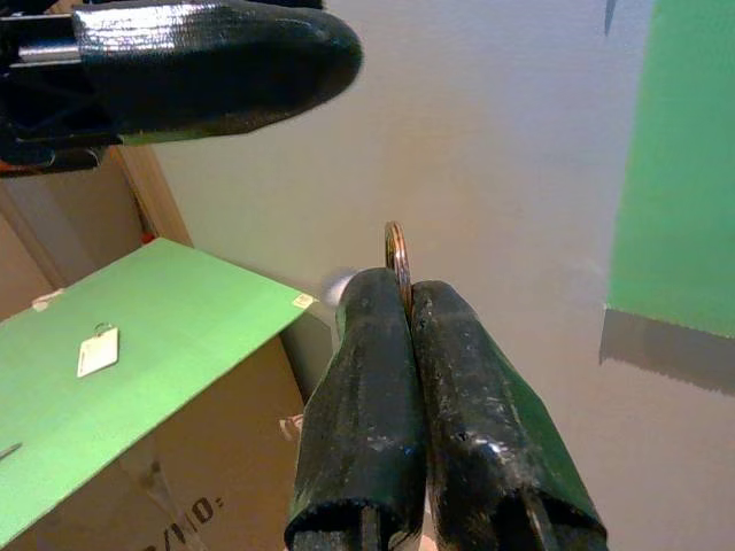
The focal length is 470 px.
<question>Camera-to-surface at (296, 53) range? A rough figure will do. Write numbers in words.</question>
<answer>ten centimetres</answer>
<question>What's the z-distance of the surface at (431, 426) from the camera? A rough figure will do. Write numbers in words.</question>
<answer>six centimetres</answer>
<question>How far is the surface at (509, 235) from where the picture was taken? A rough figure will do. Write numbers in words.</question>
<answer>forty-one centimetres</answer>
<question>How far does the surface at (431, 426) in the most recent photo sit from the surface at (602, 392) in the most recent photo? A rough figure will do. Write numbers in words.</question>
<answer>forty-four centimetres</answer>
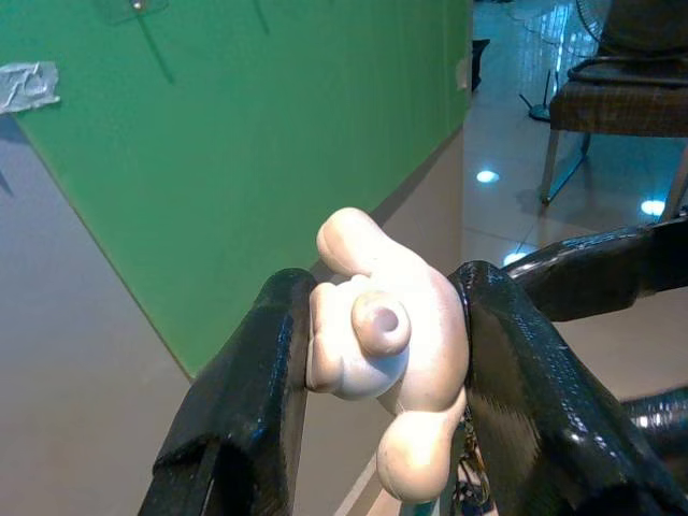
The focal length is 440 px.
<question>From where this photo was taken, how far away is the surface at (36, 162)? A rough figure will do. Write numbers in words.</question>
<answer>twenty-six centimetres</answer>
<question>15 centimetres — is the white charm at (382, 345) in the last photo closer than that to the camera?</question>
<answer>yes</answer>
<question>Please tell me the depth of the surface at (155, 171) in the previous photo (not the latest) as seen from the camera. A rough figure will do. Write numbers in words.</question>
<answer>eighty-one centimetres</answer>
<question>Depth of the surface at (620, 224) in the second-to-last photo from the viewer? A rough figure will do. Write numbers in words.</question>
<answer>thirty-three centimetres</answer>
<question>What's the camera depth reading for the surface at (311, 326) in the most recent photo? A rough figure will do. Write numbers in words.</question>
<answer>nine centimetres</answer>
